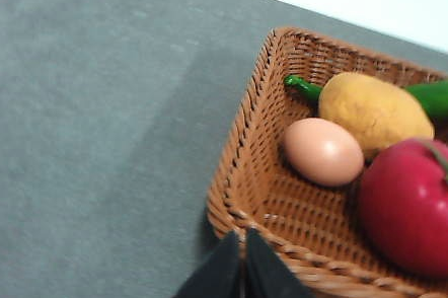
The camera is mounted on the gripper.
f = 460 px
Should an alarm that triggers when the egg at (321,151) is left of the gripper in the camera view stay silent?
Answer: Yes
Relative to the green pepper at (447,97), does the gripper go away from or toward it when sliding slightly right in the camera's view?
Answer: Toward
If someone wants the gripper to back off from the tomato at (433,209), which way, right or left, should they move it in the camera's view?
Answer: Left
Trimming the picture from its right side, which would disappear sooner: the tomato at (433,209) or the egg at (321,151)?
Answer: The tomato
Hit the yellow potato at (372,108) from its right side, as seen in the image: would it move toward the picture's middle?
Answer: Yes
